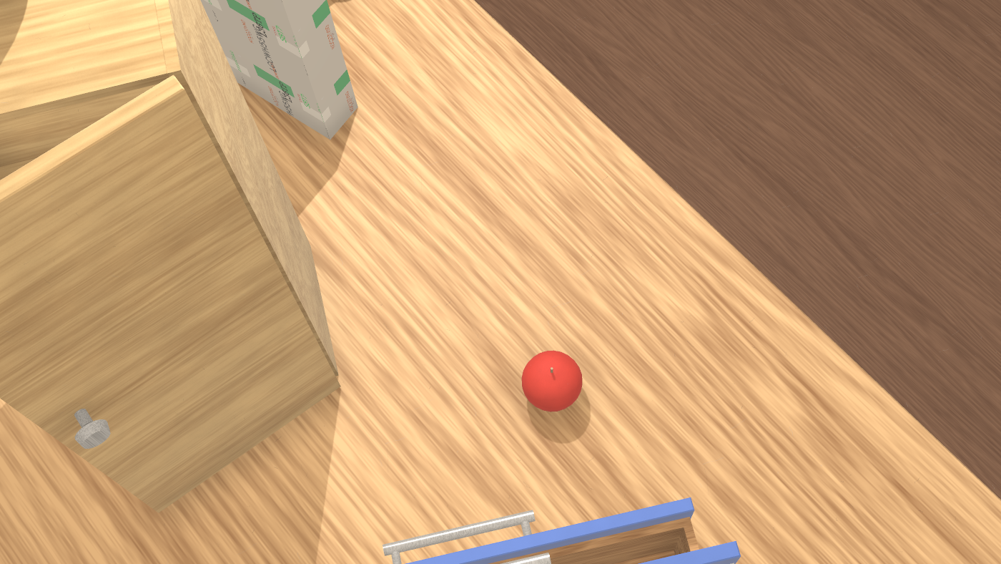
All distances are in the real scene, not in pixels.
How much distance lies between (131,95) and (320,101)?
334 mm

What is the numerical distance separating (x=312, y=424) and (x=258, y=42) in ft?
1.355

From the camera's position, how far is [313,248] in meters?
1.343

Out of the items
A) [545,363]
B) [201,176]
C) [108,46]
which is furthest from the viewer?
[545,363]

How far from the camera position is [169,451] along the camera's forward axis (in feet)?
3.709

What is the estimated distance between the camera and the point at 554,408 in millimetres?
1219

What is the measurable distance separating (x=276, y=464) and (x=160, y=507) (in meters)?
0.123

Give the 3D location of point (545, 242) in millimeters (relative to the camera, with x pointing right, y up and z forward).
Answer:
(50, 43, 1332)

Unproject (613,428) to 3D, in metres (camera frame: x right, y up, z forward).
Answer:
(0.117, -0.152, 1.243)

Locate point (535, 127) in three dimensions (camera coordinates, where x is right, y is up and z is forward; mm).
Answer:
(40, 180, 1392)

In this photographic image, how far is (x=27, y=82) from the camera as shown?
2.459 ft

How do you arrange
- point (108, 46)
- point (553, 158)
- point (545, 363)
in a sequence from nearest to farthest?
point (108, 46) → point (545, 363) → point (553, 158)

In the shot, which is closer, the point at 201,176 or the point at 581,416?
the point at 201,176

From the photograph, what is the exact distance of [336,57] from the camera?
130.6cm

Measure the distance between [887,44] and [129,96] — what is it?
1.631 meters

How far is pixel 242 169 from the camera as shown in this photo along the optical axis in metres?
0.920

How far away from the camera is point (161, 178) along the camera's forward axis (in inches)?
31.43

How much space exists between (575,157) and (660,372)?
276 millimetres

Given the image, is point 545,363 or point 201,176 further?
point 545,363

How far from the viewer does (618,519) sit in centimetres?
106.0

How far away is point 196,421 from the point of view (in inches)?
43.95

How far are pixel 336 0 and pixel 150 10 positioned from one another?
731mm

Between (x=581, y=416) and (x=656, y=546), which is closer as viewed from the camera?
(x=656, y=546)
